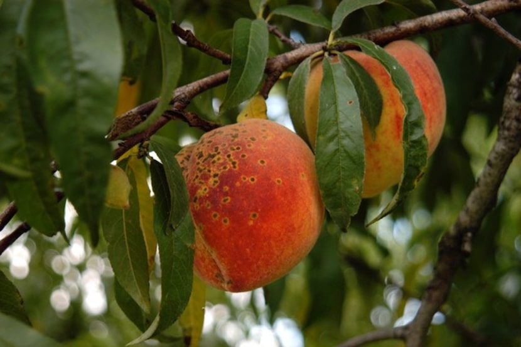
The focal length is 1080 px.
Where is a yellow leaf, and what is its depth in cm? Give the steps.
Location: (145, 206)
Opposite edges: (136, 156), (151, 268)
Apparent size = √((151 − 136)² + (268 − 156)²) = 113 px
True size ≈ 5.4 cm
Depth = focal length × true size / apparent size = 1080 × 5.4 / 113 = 51.6 cm
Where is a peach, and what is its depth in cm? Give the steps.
Location: (252, 204)
Opposite edges: (247, 289), (257, 118)
Apparent size = √((257 − 247)² + (289 − 118)²) = 171 px
True size ≈ 7.5 cm
Depth = focal length × true size / apparent size = 1080 × 7.5 / 171 = 47.4 cm
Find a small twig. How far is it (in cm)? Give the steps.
Location: (200, 44)
Opposite edges: (171, 27), (230, 62)
Apparent size = √((230 − 171)² + (62 − 27)²) = 69 px
True size ≈ 3.1 cm
Depth = focal length × true size / apparent size = 1080 × 3.1 / 69 = 48.5 cm
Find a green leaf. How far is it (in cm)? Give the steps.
Location: (410, 125)
Opposite edges: (381, 48), (413, 189)
Apparent size = √((413 − 381)² + (189 − 48)²) = 145 px
True size ≈ 6.0 cm
Depth = focal length × true size / apparent size = 1080 × 6.0 / 145 = 44.7 cm
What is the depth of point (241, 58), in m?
0.471
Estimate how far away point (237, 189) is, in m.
0.465
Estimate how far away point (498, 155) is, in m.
0.539
